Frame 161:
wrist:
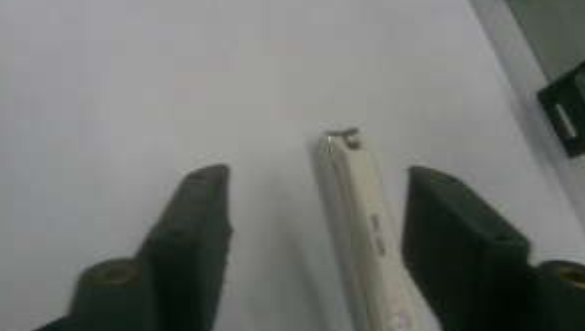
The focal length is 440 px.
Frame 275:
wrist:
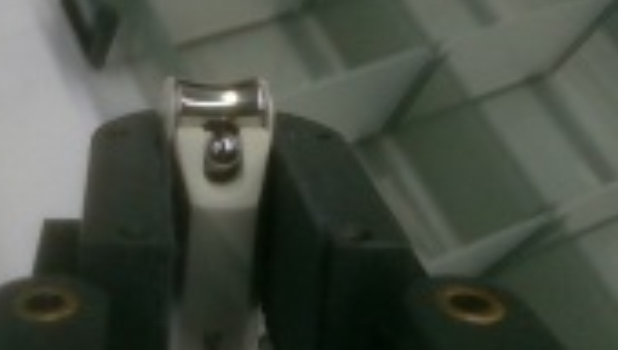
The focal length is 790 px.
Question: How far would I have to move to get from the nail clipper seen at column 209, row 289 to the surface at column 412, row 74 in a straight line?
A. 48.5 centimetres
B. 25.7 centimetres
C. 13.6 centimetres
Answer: C

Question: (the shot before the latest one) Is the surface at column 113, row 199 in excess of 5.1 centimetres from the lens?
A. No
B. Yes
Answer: B

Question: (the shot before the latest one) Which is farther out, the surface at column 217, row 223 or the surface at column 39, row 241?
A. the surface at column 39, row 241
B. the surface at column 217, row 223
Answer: A

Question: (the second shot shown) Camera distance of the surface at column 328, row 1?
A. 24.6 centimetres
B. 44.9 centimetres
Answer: A

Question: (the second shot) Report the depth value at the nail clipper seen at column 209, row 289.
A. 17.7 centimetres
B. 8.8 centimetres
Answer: B

